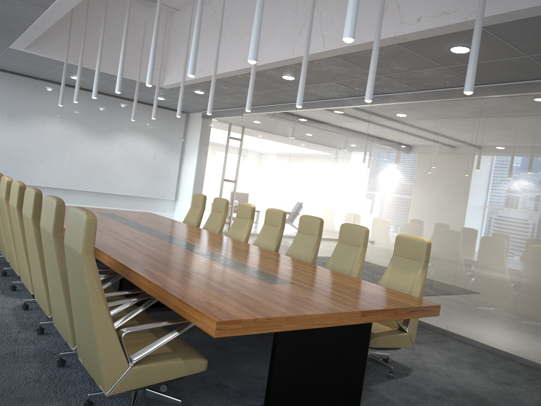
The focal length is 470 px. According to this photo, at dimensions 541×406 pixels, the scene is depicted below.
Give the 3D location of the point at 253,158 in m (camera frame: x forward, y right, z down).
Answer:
(10.67, -0.38, -1.00)

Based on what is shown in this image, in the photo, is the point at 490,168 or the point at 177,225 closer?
the point at 490,168

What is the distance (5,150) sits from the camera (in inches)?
424

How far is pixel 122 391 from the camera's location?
298cm

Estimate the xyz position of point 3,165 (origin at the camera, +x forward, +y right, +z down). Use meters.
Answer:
(10.78, -6.13, -0.86)

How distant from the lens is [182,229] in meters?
7.15

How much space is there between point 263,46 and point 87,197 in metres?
7.34

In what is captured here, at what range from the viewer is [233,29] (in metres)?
7.66

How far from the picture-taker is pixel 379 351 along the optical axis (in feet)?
17.9

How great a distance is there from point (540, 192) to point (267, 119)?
599cm

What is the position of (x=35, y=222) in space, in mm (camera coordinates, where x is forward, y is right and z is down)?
(4135, -2073, 175)

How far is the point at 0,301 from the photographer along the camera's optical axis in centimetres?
533

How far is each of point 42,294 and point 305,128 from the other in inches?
245

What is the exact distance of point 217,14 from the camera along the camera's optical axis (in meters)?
8.13

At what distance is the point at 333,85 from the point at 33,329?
18.1 feet

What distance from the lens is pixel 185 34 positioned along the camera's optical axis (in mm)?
9095

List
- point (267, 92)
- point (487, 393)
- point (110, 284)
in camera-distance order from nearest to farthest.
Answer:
1. point (110, 284)
2. point (487, 393)
3. point (267, 92)

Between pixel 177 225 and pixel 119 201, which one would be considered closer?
pixel 177 225

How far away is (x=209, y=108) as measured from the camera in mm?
6714

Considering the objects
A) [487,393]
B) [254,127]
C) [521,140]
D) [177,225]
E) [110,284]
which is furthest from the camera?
[254,127]

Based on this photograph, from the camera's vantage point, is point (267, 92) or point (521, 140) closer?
point (521, 140)

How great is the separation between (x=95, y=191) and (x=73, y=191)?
546mm

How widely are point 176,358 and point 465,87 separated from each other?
114 inches
